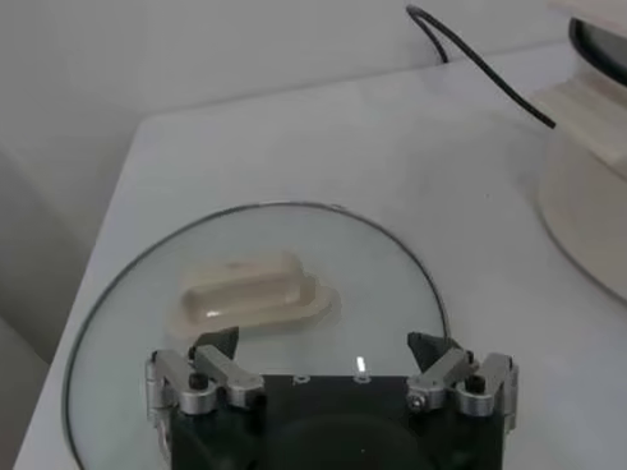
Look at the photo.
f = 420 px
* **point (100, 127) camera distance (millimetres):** 572
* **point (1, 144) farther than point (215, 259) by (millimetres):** 200
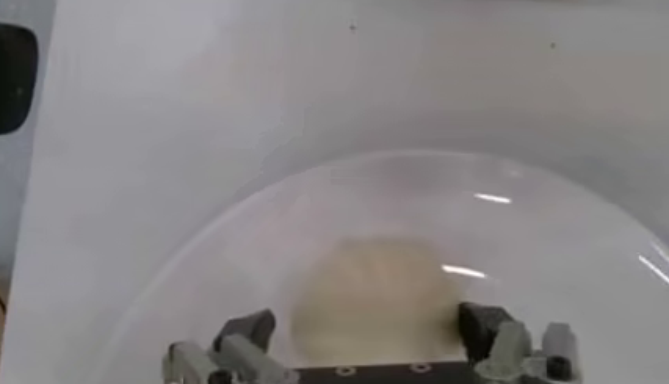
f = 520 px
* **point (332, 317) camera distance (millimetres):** 237
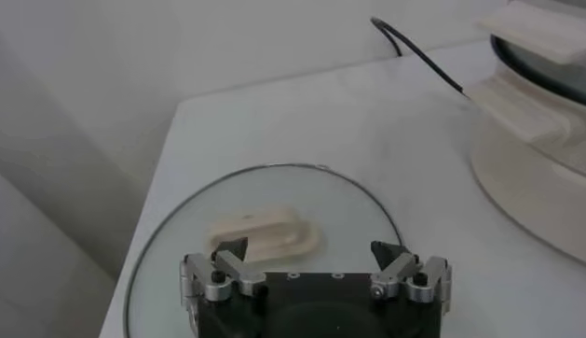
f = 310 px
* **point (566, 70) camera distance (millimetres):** 212
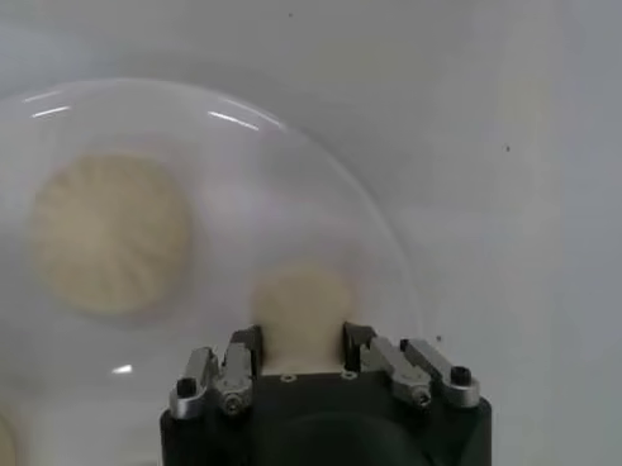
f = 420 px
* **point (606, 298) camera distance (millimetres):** 337
